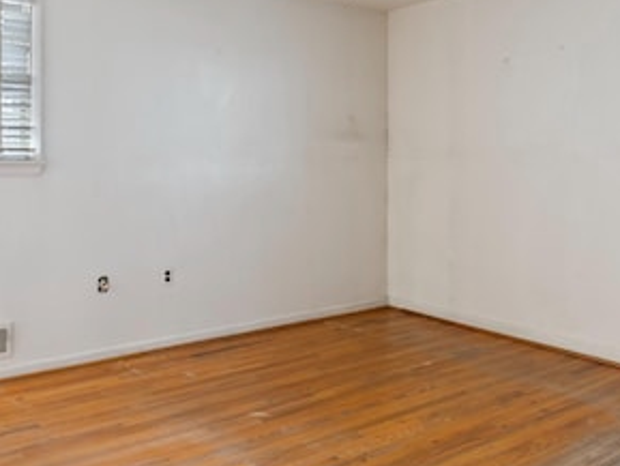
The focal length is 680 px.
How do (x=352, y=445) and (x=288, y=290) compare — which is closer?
(x=352, y=445)

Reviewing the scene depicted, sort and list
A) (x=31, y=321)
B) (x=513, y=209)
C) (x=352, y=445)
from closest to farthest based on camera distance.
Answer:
(x=352, y=445) < (x=31, y=321) < (x=513, y=209)

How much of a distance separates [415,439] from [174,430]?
1.09 metres

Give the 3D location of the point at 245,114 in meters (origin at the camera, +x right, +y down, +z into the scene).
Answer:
(-0.47, -0.86, 4.85)

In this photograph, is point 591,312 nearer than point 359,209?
Yes

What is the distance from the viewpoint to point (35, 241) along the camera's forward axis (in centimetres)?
401

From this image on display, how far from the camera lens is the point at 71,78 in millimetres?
4038

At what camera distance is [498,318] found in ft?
16.2

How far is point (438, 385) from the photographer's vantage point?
3.86m

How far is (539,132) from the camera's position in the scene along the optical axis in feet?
15.0

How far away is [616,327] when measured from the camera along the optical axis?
13.9ft

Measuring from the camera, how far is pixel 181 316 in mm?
4680

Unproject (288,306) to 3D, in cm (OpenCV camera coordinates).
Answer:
(-16, 53, 524)

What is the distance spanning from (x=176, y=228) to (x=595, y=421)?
2.73 meters

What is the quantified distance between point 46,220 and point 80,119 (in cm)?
64

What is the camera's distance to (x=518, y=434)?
3.20 metres

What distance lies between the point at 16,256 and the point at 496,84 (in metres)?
3.36

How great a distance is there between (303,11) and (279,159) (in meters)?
1.15

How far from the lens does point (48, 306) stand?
410 centimetres

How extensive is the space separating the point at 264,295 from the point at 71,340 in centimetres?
143

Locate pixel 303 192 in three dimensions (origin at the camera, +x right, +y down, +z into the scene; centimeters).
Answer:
(-5, -33, 523)

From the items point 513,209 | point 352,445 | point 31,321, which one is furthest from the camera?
point 513,209

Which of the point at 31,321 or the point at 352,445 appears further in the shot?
the point at 31,321
